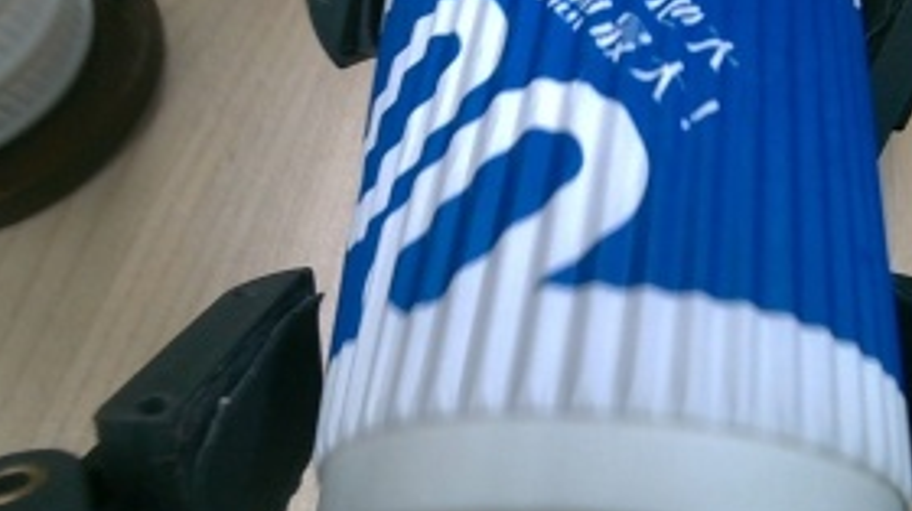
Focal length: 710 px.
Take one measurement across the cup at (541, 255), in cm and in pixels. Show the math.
Physical size ≈ 4.8 cm
Edge pixels: (346, 255), (887, 255)
Apparent size = 887 - 346 = 541 px
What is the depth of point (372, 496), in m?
0.06
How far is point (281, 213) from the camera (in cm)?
17.5
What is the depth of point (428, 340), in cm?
6.0
